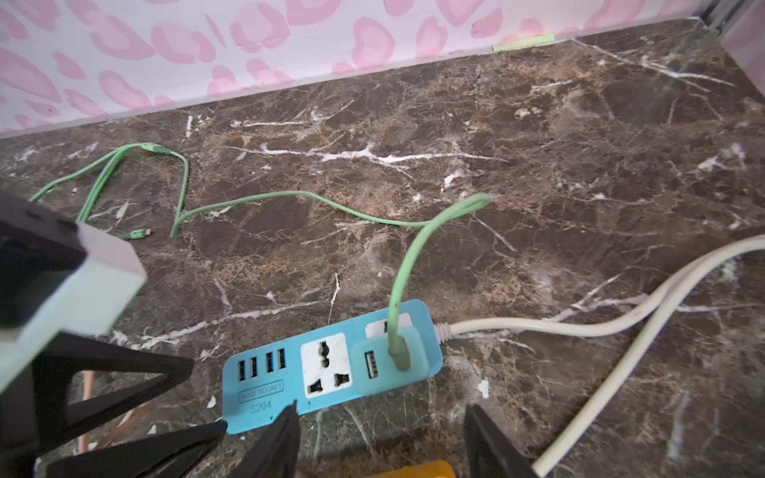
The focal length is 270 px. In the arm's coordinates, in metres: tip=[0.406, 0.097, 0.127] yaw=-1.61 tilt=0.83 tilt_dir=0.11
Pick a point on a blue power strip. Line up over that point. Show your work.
Blue power strip: at (267, 374)
Going straight down, the gripper lands at: (402, 370)
Error right in the picture ≈ -0.098 m
Error up in the picture ≈ -0.004 m
Picture right, in the arm's axes = (cos(yaw), sin(yaw)) = (cos(-1.61), sin(-1.61)) = (-0.039, -0.999)
Picture up, in the arm's axes = (-sin(yaw), cos(yaw)) = (0.999, -0.039)
Move = error right * picture right + error up * picture up = -0.098 * (-0.039, -0.999) + (-0.004) * (0.999, -0.039) = (0.000, 0.098) m
New position = tip + move = (0.406, 0.097) + (0.000, 0.098) = (0.406, 0.195) m
Distance to move = sqrt(0.000^2 + 0.098^2) = 0.098 m
Lined up before the move (within 0.02 m)? 0.098 >= 0.02, so no
